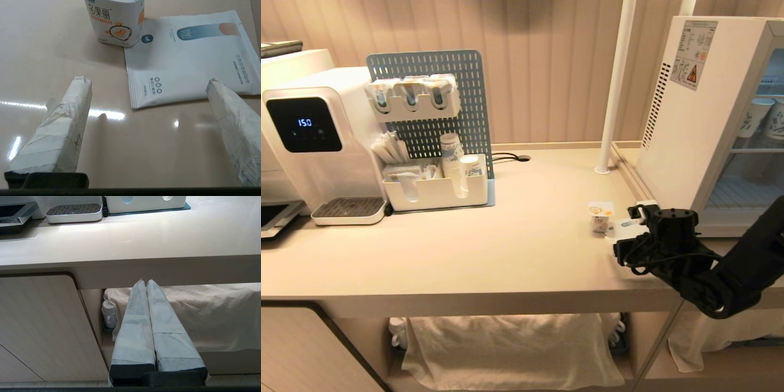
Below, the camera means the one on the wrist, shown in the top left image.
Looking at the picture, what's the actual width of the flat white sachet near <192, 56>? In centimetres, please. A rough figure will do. In reality, the flat white sachet near <192, 56> is 12 cm wide.
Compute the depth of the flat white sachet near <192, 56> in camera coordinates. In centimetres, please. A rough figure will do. In this image, the depth of the flat white sachet near <192, 56> is roughly 17 cm.
